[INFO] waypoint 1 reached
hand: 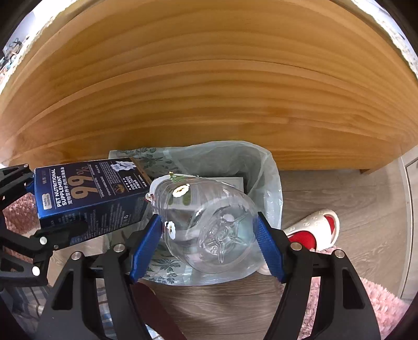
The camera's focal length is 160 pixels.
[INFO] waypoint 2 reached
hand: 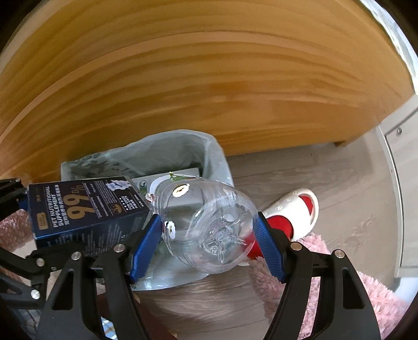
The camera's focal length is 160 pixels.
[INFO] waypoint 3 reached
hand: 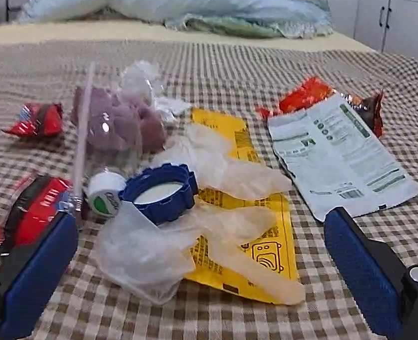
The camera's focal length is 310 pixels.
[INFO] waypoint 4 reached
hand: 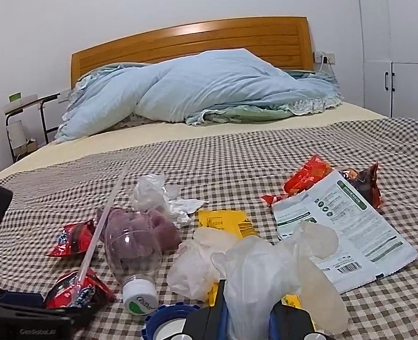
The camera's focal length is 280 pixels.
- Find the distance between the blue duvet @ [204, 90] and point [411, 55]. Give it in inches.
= 45.9
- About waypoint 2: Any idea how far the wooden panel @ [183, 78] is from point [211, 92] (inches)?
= 1.6
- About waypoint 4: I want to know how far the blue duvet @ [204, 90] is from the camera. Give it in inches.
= 43.1
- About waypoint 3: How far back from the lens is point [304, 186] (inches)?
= 10.4
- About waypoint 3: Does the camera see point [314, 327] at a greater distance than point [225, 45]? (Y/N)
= N
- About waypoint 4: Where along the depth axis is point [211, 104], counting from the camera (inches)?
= 42.9
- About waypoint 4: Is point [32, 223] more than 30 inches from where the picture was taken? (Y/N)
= N
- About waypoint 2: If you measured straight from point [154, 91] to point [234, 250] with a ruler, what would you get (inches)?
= 6.7
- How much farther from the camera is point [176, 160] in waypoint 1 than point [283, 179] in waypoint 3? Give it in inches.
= 3.1
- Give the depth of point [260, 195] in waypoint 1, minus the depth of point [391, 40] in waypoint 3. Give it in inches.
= -45.9
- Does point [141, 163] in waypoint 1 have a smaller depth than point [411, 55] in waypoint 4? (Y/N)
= Y
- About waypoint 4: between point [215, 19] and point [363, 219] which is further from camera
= point [215, 19]
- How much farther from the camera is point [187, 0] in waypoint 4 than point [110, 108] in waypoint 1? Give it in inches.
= 63.9
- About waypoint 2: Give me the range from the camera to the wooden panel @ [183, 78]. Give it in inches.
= 5.7
